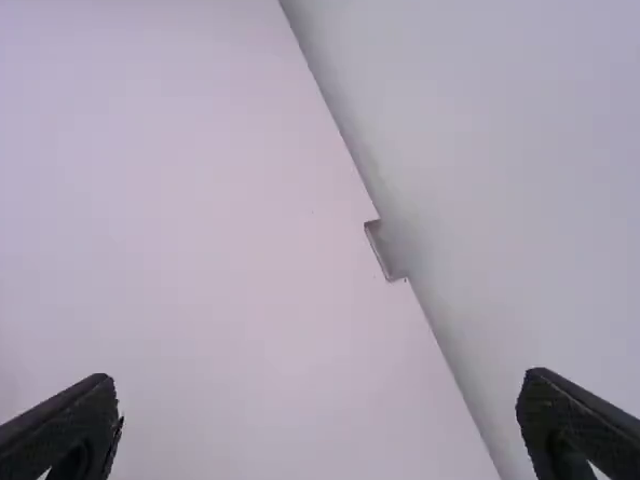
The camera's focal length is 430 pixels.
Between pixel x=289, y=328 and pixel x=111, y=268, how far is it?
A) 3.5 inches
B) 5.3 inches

B

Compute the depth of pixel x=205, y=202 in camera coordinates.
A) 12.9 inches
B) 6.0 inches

A

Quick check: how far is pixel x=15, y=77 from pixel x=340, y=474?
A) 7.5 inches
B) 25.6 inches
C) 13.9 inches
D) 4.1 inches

C

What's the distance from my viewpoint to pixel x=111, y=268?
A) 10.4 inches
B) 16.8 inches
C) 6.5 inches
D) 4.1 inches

A

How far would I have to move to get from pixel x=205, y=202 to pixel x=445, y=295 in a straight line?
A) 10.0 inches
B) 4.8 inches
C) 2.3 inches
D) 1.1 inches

A

